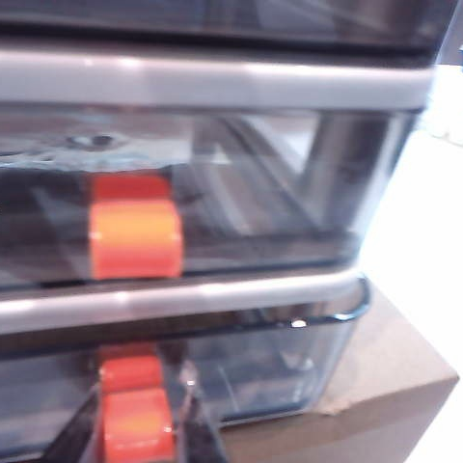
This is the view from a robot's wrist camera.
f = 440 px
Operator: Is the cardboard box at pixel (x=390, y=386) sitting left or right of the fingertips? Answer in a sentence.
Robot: I'd say right.
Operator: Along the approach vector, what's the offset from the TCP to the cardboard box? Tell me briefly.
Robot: The cardboard box: 4.9 centimeters.
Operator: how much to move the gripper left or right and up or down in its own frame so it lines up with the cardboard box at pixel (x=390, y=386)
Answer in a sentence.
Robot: It's 8.2 centimeters to the right and 4.7 centimeters down in the gripper's frame.
